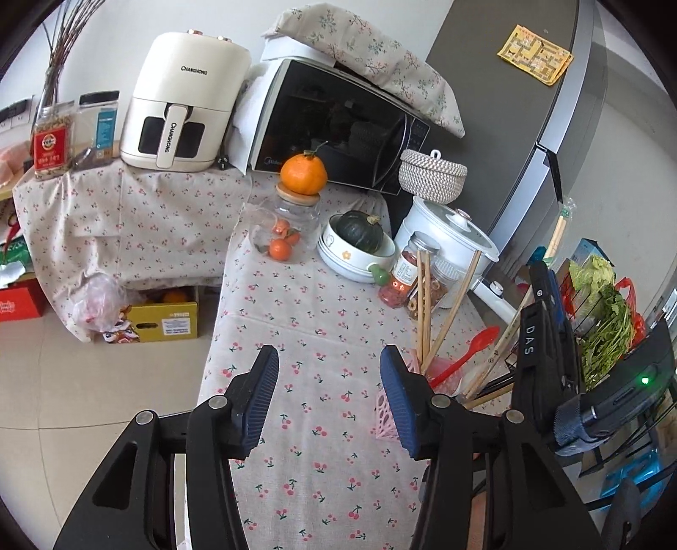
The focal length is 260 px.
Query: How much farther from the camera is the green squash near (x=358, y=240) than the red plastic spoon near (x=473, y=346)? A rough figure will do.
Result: 0.21 m
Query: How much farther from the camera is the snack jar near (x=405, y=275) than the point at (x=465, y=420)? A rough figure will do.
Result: 0.40 m
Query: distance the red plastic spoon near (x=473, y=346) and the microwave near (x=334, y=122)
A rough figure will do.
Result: 0.50 m
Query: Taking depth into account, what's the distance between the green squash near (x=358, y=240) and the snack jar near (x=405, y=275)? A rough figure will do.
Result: 0.11 m
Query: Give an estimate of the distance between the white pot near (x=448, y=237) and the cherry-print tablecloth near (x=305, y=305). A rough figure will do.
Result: 0.30 m
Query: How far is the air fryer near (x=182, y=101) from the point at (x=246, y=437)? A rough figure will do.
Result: 0.53 m
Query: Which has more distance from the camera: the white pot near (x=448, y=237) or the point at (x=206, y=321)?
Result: The point at (x=206, y=321)
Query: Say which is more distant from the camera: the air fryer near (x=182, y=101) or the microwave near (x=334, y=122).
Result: The microwave
